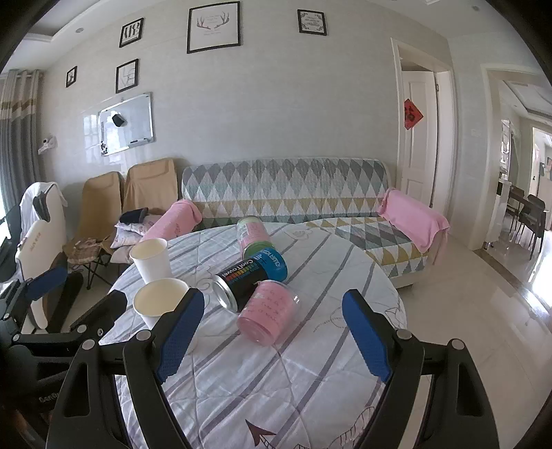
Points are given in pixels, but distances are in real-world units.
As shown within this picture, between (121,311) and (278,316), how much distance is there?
0.577 ft

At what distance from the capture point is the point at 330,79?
1.29 metres

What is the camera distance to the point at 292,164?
4.803ft

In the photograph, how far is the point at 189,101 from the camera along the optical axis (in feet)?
4.21

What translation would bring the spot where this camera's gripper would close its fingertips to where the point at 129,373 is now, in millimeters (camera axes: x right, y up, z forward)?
(-51, -11, -80)

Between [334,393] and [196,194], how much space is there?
1422 millimetres

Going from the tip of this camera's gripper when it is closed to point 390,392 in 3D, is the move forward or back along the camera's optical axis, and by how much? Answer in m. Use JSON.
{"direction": "back", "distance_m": 0.084}

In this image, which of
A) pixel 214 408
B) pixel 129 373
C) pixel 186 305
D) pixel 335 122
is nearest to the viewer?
pixel 129 373

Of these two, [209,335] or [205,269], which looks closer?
[209,335]

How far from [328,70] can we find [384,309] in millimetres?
1742

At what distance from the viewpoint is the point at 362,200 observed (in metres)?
1.49

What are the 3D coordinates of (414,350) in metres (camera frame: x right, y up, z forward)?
(0.055, -0.044, 0.060)

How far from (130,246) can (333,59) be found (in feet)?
6.77

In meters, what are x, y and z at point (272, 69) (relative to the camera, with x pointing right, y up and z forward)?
(-0.001, 1.254, 1.235)

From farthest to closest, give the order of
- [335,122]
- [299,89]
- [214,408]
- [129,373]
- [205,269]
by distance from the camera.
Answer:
[335,122] → [299,89] → [205,269] → [214,408] → [129,373]

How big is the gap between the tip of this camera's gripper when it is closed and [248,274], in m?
0.18

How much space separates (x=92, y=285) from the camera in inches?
53.39

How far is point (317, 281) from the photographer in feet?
1.19

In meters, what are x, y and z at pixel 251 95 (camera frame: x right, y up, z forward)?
(-0.156, 1.040, 1.319)

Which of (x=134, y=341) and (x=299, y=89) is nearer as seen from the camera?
(x=134, y=341)

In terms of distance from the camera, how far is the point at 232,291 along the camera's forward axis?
0.924 ft

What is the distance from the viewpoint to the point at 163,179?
142.4 centimetres

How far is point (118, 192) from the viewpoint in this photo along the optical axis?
4.689 ft

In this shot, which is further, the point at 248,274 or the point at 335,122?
the point at 335,122

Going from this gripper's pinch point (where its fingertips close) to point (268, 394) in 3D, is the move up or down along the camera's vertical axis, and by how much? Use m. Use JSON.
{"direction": "down", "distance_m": 0.133}

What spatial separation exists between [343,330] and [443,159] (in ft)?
8.73

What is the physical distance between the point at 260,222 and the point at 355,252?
8.58 inches
